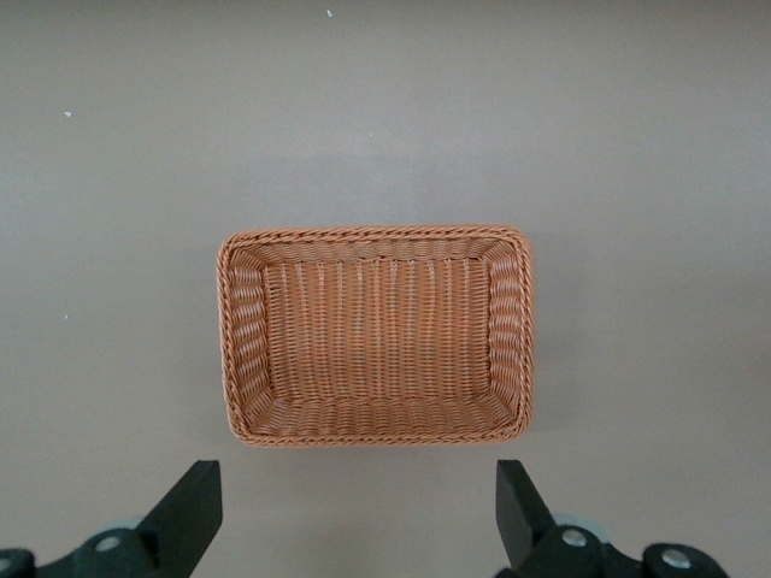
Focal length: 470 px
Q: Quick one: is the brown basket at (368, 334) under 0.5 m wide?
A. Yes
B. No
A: A
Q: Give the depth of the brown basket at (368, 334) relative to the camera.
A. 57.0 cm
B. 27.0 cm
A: A
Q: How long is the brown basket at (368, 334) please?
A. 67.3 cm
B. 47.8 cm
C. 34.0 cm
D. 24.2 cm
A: C
